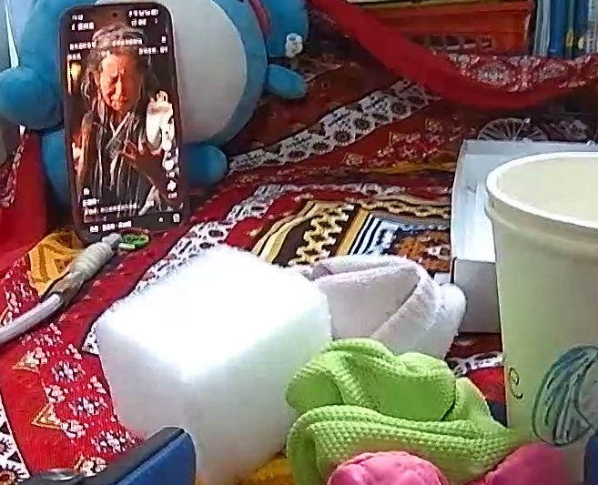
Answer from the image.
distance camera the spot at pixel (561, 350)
About 0.172 m

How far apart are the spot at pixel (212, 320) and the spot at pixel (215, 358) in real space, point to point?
About 0.017 m

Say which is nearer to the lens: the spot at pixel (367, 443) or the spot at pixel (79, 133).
The spot at pixel (367, 443)

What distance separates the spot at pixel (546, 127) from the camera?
About 0.564 m

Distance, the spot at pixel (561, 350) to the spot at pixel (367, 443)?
About 0.060 m

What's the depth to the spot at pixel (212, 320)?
About 0.209 m

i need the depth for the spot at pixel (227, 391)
About 0.195 m

